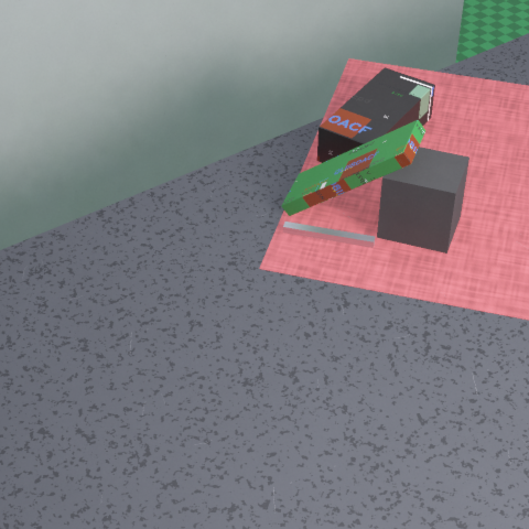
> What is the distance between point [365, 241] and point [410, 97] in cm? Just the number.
19.0
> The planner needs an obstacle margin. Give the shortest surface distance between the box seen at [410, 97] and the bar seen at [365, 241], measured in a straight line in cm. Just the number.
8.7
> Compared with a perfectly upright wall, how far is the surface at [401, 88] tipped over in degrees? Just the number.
90
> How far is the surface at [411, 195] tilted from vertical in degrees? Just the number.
0
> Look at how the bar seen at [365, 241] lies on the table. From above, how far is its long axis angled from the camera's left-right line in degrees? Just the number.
14
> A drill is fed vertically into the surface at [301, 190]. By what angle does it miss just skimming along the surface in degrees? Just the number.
52
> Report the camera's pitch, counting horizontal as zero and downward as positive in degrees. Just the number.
41
